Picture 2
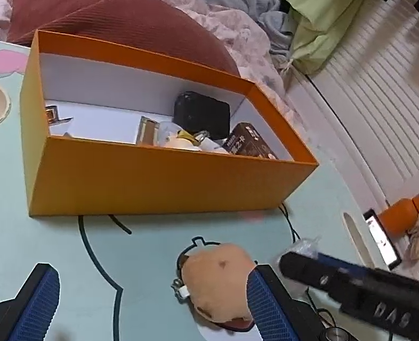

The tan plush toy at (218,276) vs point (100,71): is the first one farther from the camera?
No

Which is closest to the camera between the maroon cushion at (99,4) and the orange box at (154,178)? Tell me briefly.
the orange box

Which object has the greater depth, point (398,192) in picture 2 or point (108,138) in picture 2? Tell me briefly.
I think point (398,192) in picture 2.

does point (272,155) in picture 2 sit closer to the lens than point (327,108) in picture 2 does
Yes

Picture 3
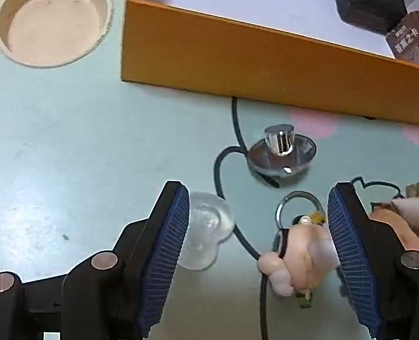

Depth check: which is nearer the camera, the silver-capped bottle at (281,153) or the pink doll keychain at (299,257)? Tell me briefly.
The pink doll keychain is the nearer one.

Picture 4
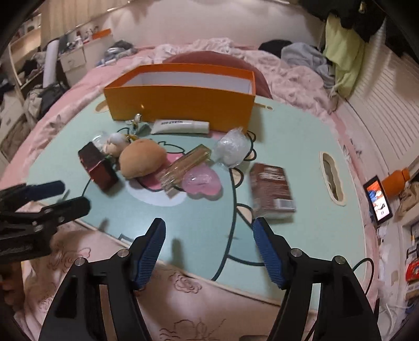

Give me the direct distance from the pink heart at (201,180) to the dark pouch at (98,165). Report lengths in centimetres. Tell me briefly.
It comes to 11.4cm.

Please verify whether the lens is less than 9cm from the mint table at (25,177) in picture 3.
No

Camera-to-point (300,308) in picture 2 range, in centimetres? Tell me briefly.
It's about 8.8cm away.

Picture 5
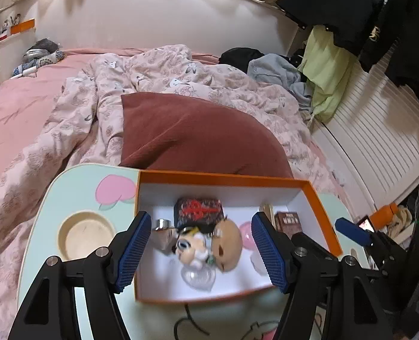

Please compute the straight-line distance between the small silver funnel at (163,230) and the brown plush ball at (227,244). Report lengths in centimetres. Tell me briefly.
Somewhere around 6.8cm.

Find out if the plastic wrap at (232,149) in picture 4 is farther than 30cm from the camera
No

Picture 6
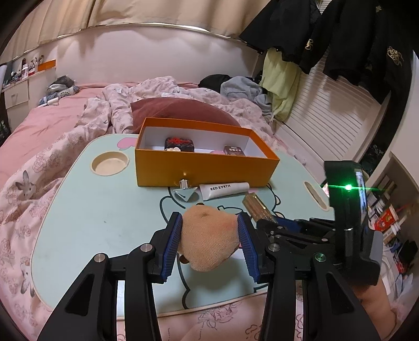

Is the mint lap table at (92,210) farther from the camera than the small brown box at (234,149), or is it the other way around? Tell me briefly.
Looks like the small brown box.

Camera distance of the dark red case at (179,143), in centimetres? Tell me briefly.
Depth: 30.8cm.

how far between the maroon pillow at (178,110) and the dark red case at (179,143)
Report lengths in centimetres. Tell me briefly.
That's roughly 13.3cm.

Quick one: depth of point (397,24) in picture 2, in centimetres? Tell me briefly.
Around 81.9cm.

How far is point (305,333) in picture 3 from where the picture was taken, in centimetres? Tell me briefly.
Estimated at 18.1cm.

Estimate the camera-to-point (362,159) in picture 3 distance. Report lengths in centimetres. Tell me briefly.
Looks like 22.3cm.

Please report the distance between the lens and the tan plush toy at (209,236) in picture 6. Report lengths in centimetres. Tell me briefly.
Depth: 11.6cm.

